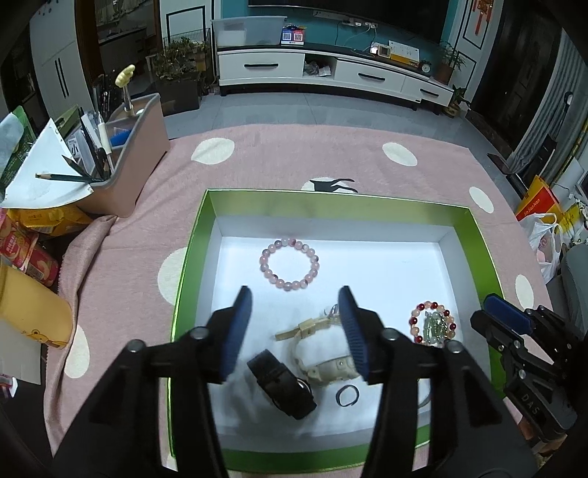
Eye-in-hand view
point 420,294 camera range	8.5 inches
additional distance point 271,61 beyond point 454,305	40.0 inches
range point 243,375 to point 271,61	66.4 inches
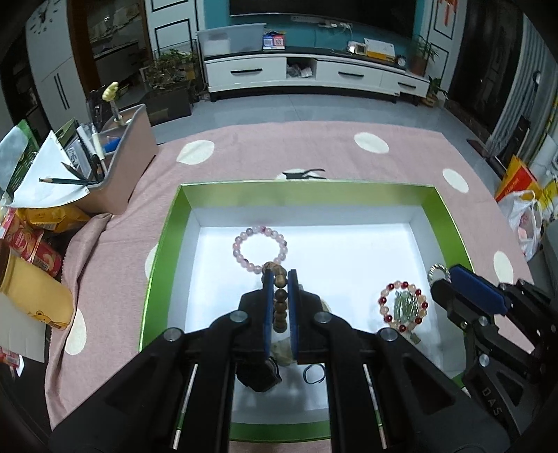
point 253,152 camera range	13.3 inches
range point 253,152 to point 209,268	8.1 inches
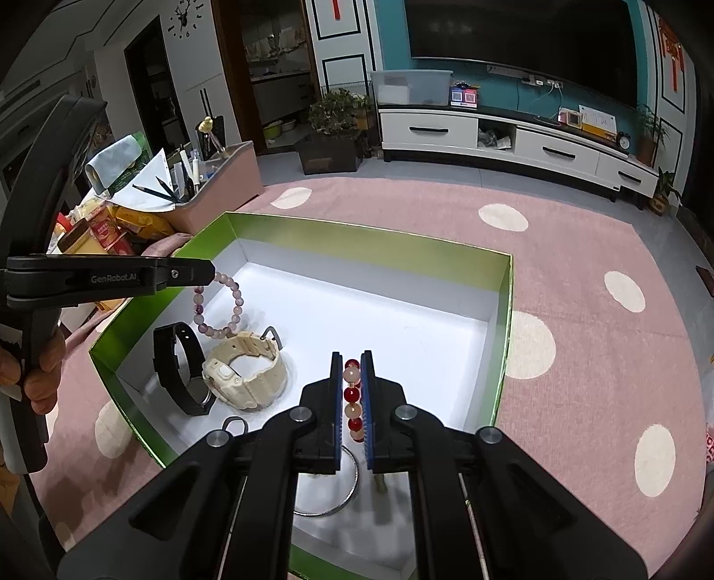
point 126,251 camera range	14.0 inches
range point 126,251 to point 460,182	60.0 inches
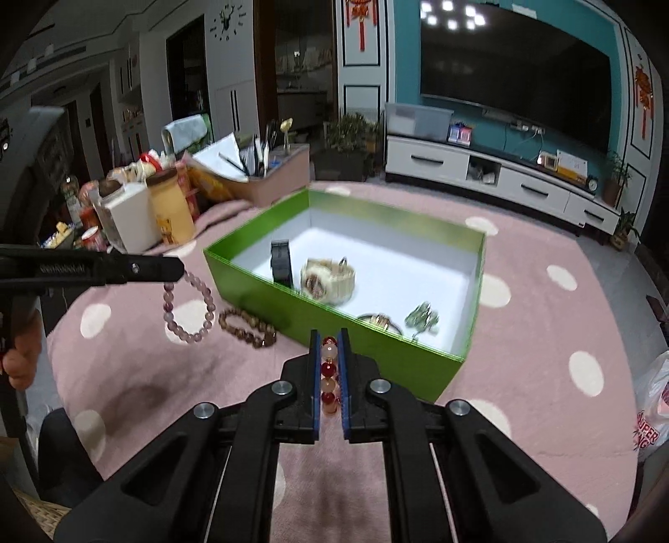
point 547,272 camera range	12.9 inches
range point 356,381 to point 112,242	25.5 inches
